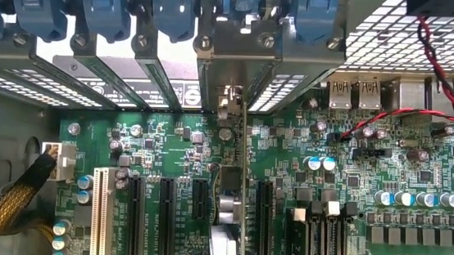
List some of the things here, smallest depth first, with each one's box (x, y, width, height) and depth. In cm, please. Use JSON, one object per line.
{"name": "white power connector", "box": [42, 142, 35, 39], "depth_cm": 19.8}
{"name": "blue silver capacitor", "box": [76, 190, 17, 15], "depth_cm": 20.5}
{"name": "black memory slot", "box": [192, 179, 17, 41], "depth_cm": 20.6}
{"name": "blue silver capacitor", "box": [77, 175, 16, 15], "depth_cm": 20.6}

